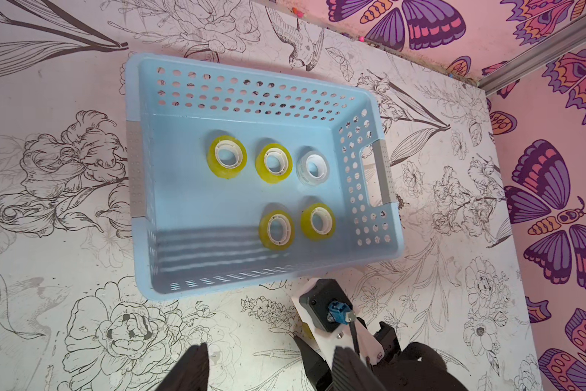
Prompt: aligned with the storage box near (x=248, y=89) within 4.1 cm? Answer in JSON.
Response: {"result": false}

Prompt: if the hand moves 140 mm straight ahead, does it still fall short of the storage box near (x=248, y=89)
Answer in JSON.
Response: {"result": true}

